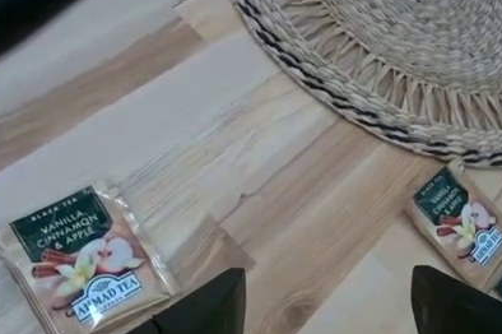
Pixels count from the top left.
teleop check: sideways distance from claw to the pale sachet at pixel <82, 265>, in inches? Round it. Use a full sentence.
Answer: The sideways correction needed to align the end effector with the pale sachet at pixel <82, 265> is 5 inches to the left.
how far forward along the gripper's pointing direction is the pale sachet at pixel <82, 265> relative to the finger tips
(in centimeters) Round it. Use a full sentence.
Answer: The along-axis distance from the fingertips to the pale sachet at pixel <82, 265> works out to 9 centimeters.
